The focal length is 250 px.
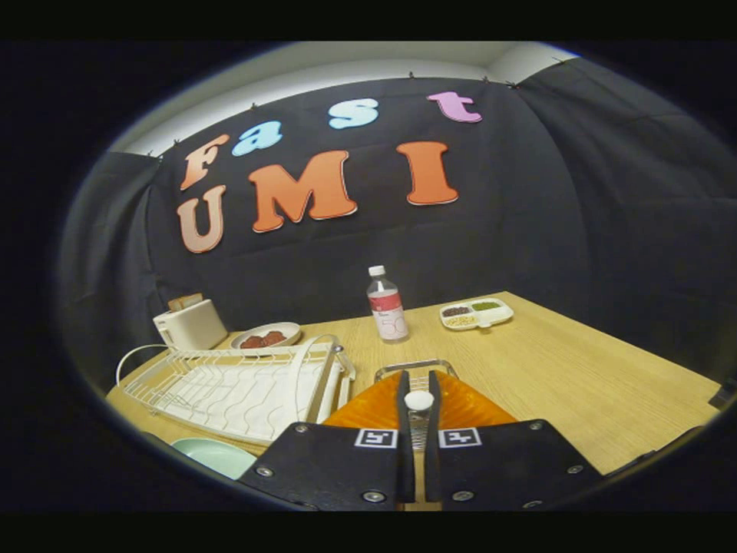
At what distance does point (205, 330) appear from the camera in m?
0.611

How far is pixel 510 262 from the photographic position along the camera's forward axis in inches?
26.75

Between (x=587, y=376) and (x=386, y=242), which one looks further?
(x=386, y=242)

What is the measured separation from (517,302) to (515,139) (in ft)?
2.079

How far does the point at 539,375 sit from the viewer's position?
0.254 metres

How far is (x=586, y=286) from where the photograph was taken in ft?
2.142

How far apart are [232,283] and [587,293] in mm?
1242

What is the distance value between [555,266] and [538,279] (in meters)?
0.086

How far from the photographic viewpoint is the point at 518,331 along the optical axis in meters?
0.402

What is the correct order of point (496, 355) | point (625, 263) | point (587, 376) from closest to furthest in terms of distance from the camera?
point (587, 376) → point (496, 355) → point (625, 263)

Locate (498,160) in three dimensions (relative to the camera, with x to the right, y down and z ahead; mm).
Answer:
(394, -436, 642)

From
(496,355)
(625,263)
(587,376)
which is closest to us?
(587,376)

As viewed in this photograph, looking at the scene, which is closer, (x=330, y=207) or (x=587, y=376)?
(x=587, y=376)

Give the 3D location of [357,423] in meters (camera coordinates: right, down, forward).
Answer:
(-0.007, 0.065, 0.082)

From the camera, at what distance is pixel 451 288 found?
2.305 feet

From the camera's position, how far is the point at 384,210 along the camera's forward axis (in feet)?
2.258

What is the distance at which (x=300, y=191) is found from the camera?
69.3cm

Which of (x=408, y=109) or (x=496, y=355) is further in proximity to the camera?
(x=408, y=109)

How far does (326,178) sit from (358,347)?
53.9cm

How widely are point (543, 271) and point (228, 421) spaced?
2.998ft

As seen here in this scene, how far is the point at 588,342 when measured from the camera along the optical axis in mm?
277

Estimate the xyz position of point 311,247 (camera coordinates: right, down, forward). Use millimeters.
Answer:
(-167, -95, 712)

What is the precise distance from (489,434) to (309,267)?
699 millimetres
